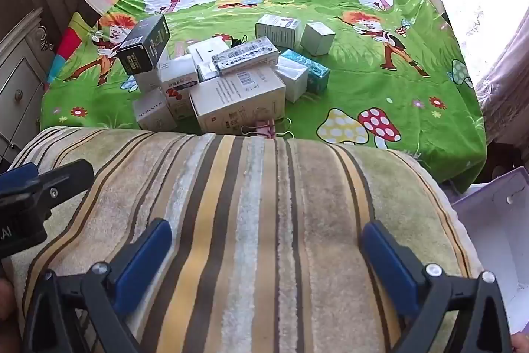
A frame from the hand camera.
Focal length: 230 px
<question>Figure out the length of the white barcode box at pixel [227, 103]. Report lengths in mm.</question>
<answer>96 mm</answer>
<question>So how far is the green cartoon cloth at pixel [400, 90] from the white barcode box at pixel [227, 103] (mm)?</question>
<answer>275 mm</answer>
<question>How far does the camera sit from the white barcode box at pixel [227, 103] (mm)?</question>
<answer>221 mm</answer>
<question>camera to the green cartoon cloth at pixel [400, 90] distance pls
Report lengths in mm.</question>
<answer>312 mm</answer>
